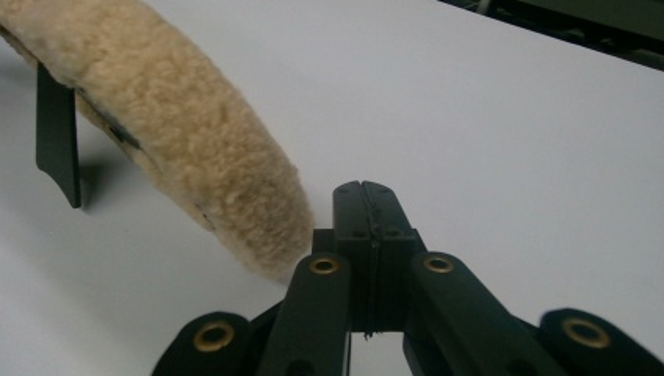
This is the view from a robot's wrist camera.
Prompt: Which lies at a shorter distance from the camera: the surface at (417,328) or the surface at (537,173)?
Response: The surface at (417,328)

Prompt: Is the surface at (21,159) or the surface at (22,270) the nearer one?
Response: The surface at (22,270)

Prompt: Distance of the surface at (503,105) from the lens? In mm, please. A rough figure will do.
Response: Approx. 292 mm

